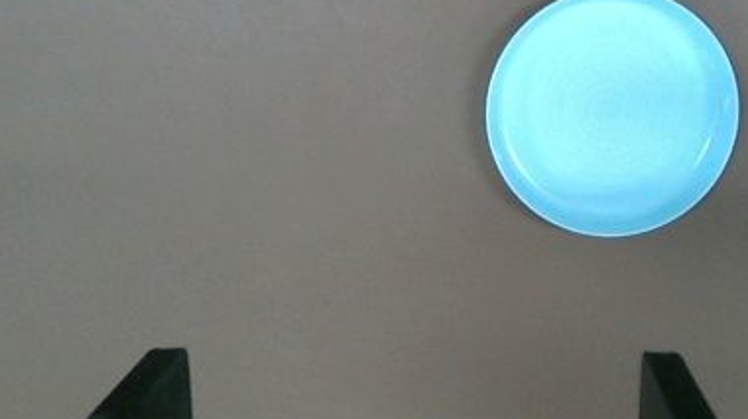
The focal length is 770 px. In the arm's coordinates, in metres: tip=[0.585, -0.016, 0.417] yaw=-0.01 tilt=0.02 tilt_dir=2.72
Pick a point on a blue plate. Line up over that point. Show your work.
Blue plate: pixel (615, 111)
Where the gripper would land: (458, 143)
Gap right in the image ~ 0.118 m
Gap up in the image ~ 0.023 m
Image right, in the arm's axes = (cos(yaw), sin(yaw)) = (cos(-0.01), sin(-0.01)) = (1.000, -0.010)
Image up, in the arm's axes = (-sin(yaw), cos(yaw)) = (0.010, 1.000)
Move = gap right * image right + gap up * image up = 0.118 * (1.000, -0.010) + 0.023 * (0.010, 1.000) = (0.118, 0.022) m
Target = tip + move = (0.585, -0.016) + (0.118, 0.022) = (0.703, 0.006) m
Distance to move = sqrt(0.118**2 + 0.022**2) = 0.120 m
Lined up to begin with (within 0.02 m)? 0.120 >= 0.02, so no
